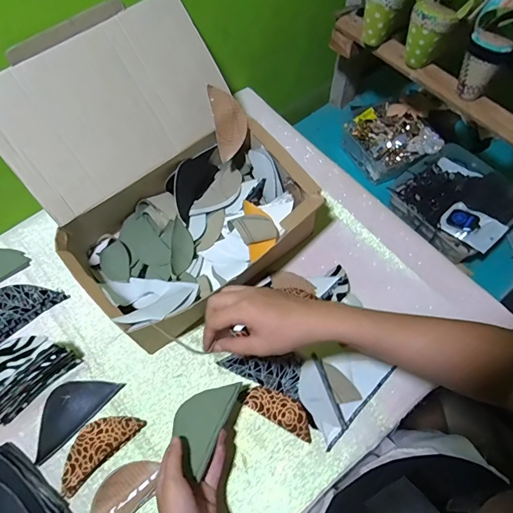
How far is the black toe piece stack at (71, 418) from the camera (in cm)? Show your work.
Endpoints: (37, 465), (122, 383)
Physical size ≈ 15.8 cm
Size in pixels = sqrt((122 - 37)^2 + (465 - 383)^2) = 118 px
Focal length ≈ 390 px
Distance = focal length * physical size / size in pixels = 390 * 15.8 / 118 = 52.2 cm
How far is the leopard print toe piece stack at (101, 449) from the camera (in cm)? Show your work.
Endpoints: (62, 494), (139, 418)
Physical size ≈ 13.9 cm
Size in pixels = sqrt((139 - 62)^2 + (494 - 418)^2) = 108 px
Distance = focal length * physical size / size in pixels = 390 * 13.9 / 108 = 50.2 cm
